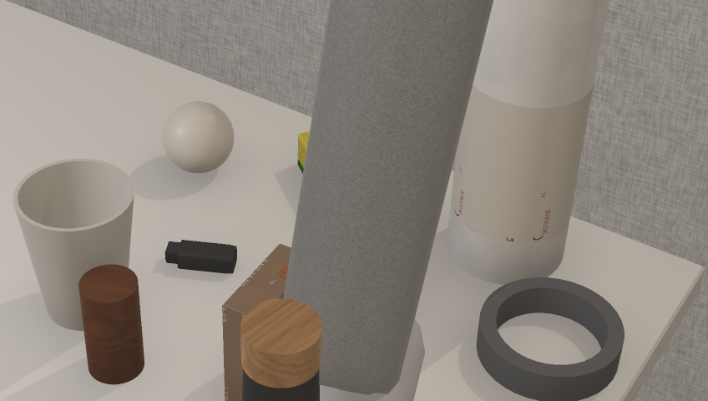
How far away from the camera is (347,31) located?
22.37 inches

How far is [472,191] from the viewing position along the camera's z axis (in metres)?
0.933

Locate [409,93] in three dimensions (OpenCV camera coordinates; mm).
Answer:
(24, -46, 574)

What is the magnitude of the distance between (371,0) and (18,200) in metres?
0.400

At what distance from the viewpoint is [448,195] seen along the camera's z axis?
104.8 centimetres

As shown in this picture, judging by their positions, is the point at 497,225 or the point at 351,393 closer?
the point at 351,393

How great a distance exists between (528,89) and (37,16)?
0.566m

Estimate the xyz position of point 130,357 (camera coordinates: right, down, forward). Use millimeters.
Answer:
(-146, 103, 865)

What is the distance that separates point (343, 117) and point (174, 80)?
0.595 m

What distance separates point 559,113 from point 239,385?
0.902ft

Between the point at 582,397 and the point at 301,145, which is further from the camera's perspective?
the point at 301,145

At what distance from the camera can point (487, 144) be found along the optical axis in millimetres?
902

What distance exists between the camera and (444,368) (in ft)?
2.941

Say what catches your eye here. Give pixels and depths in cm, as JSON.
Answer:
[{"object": "cylinder", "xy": [112, 323], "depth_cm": 84.0}, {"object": "ball", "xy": [198, 137], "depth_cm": 102.0}]

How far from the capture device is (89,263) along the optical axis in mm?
867

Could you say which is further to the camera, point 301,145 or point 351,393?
point 301,145

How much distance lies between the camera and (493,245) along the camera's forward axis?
0.947m

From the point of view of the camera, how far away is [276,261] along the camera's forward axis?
2.769 feet
